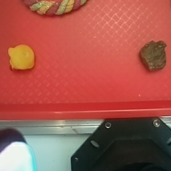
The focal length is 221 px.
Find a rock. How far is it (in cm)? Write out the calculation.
Location: (153, 55)
Opposite edges: (152, 41), (152, 71)
Span in the image = 71 - 41 = 30 px
True span ≈ 3.5 cm
Distance from the camera = focal length × true span / span in the image = 221 × 3.5 / 30 = 25.8 cm
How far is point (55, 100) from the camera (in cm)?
26.3
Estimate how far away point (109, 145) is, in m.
0.243
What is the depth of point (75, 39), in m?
0.267
